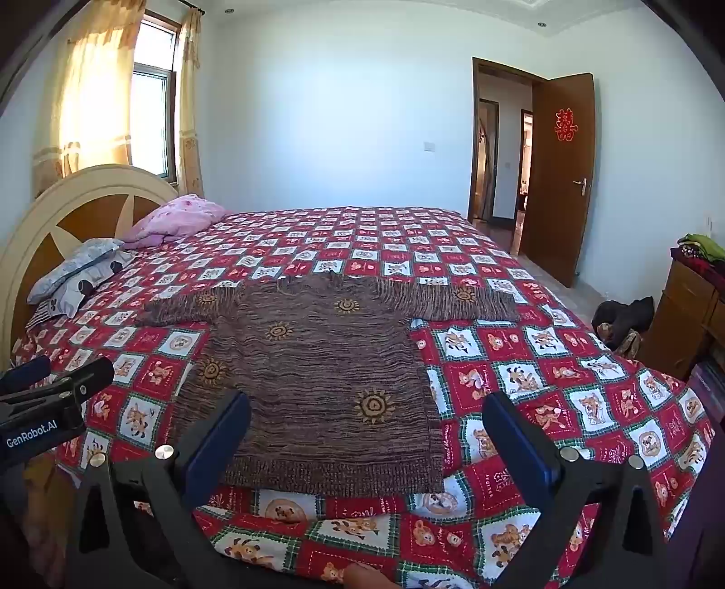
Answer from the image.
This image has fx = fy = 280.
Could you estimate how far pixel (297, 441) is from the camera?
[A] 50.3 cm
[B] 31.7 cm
B
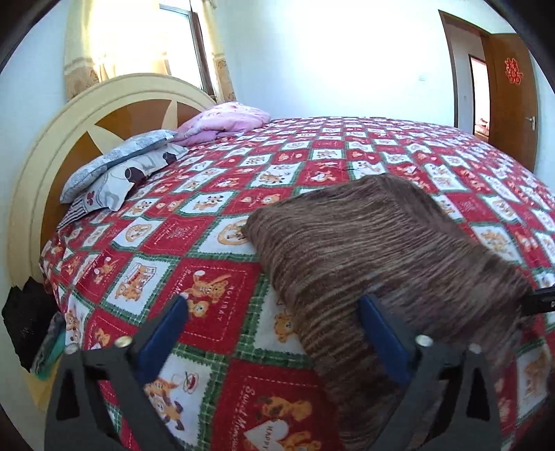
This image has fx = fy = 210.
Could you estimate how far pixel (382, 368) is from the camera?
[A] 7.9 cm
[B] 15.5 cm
A
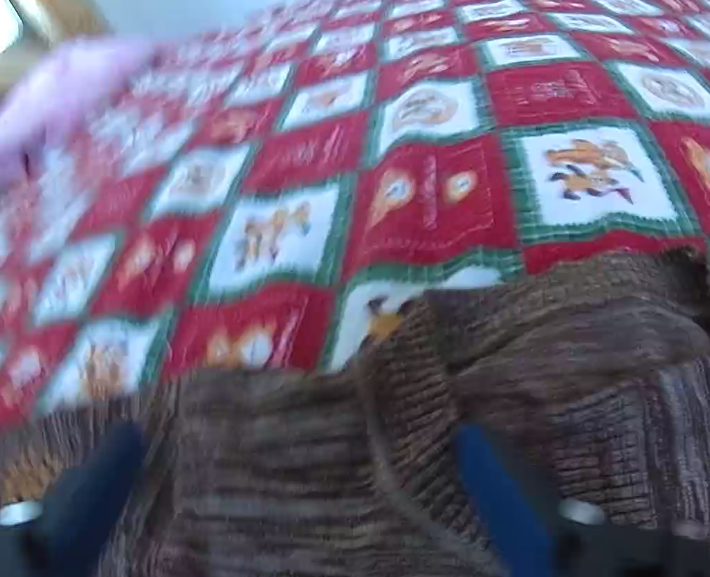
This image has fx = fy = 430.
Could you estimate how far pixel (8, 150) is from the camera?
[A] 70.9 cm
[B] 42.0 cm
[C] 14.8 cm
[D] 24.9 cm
A
